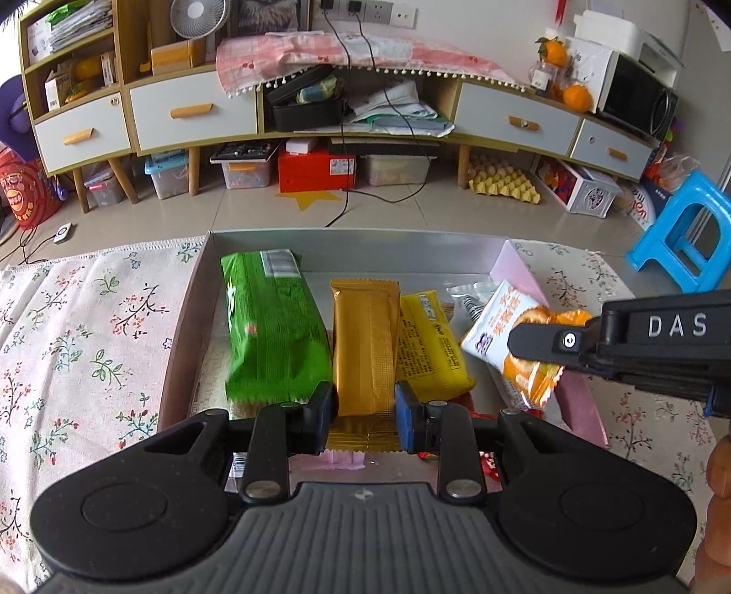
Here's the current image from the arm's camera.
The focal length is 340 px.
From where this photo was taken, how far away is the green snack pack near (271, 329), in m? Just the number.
0.159
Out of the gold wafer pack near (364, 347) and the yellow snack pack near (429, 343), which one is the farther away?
yellow snack pack
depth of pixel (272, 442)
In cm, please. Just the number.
7.7
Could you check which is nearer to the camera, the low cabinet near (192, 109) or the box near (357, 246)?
box
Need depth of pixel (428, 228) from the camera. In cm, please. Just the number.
91.3
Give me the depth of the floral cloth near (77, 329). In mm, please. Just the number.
214
